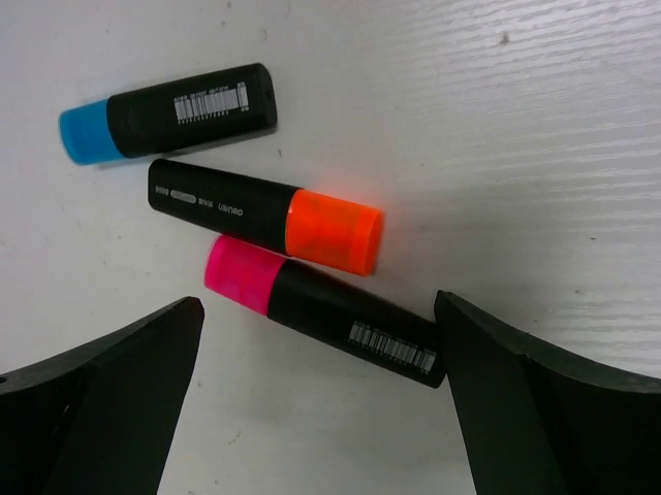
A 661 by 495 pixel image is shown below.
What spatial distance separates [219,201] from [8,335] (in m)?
0.219

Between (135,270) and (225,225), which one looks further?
(135,270)

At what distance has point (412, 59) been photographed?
139mm

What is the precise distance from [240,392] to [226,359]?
0.019 m

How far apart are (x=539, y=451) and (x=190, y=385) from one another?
0.189 meters

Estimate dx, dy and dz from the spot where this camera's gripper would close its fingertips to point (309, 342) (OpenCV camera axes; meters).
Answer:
(-0.005, 0.023, 0.036)

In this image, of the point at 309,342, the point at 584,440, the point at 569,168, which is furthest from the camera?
the point at 309,342

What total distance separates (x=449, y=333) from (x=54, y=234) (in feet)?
0.728

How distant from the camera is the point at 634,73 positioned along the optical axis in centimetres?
11.8

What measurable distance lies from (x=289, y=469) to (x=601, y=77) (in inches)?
8.44

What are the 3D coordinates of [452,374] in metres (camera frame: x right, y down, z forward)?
(0.039, 0.040, 0.132)

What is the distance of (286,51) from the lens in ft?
0.505

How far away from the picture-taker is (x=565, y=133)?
0.420ft

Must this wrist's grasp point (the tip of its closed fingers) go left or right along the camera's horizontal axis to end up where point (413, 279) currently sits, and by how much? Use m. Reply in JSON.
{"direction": "right", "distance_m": 0.037}

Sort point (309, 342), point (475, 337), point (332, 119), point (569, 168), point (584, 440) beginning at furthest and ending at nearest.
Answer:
point (309, 342) > point (332, 119) > point (569, 168) > point (475, 337) > point (584, 440)

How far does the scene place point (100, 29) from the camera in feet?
0.598

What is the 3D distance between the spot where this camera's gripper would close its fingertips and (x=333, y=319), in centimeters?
1.3

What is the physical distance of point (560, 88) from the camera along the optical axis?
4.94 inches

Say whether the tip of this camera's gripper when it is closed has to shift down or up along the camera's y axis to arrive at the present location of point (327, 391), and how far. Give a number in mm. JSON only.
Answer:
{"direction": "down", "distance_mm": 46}

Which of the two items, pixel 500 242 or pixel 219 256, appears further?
pixel 219 256

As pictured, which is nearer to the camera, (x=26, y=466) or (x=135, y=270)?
(x=26, y=466)

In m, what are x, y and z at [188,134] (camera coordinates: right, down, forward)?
(-0.058, -0.047, 0.164)

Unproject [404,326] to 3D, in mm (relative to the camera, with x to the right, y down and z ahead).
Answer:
(26, 28, 151)

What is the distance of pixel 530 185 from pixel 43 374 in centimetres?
14.3

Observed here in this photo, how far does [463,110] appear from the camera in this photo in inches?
5.40

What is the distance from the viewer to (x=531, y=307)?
14.6 cm

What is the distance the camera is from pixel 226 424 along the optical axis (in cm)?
21.8
